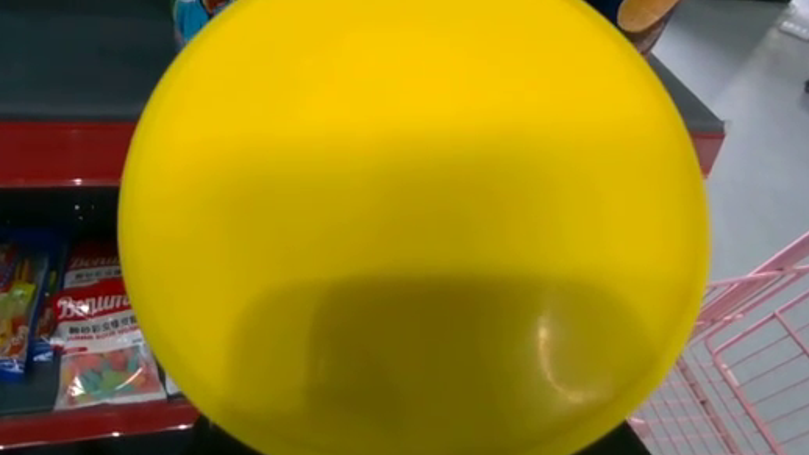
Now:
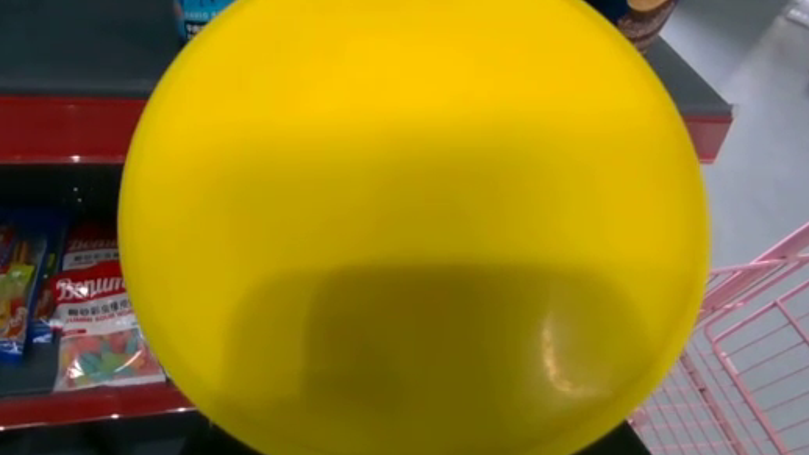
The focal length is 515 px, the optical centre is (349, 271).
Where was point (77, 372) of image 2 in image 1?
[78, 390]
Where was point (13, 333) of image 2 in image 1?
[14, 352]
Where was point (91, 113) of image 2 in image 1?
[93, 138]
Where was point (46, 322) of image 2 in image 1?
[47, 341]
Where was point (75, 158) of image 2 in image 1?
[78, 181]
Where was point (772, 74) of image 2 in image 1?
[766, 85]
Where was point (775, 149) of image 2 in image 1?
[771, 159]
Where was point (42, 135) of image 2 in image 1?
[45, 159]
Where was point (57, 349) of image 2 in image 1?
[57, 367]
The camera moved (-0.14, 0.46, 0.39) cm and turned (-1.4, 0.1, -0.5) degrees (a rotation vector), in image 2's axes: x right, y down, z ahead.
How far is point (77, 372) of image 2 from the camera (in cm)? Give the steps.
Same point in image 1: (78, 390)
Lens distortion: small
Without the rotation = (78, 390) rotated by (1.4, -0.1, 0.5) degrees = (77, 375)
Disparity in y = 375 − 372 = 3 px, too small to triangulate
Depth by eye ≈ 63.6 cm
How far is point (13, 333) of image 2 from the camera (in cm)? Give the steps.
Same point in image 1: (14, 352)
Lens distortion: small
Without the rotation = (14, 352) rotated by (1.4, -0.1, 0.5) degrees = (13, 336)
Disparity in y = 336 − 333 = 3 px, too small to triangulate
Depth by eye ≈ 63.6 cm
